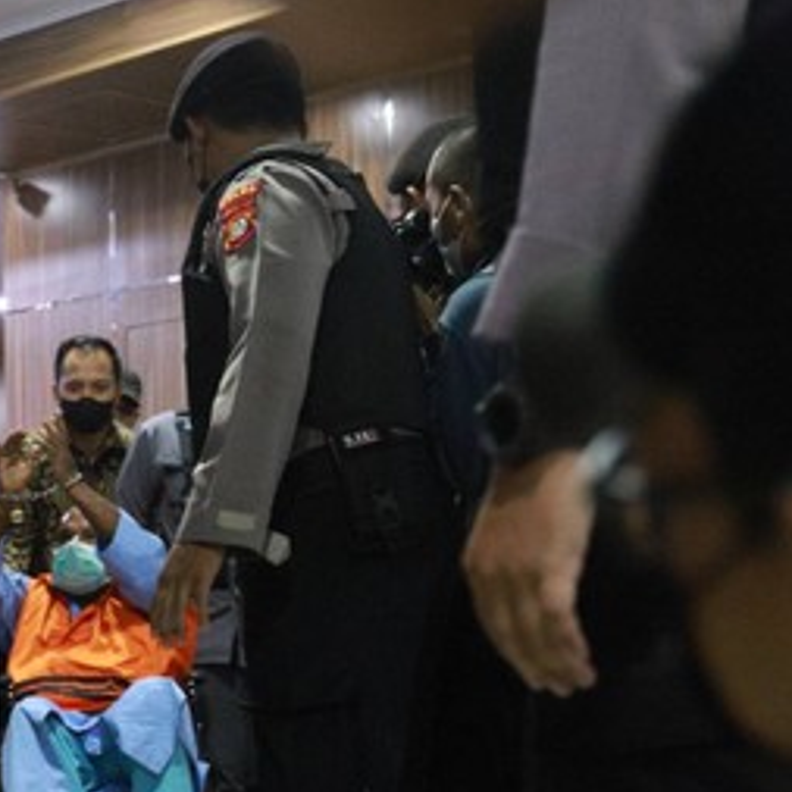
how far is the man in black cap at (295, 568) from the black police cap at (233, 73) in real life
Measure in meters. 0.85 meters.
what depth is the man in black cap at (295, 568) at
Measure in meters. 3.98 meters.
The black police cap at (233, 73) is how far from the camera (meters)? 4.27 meters.
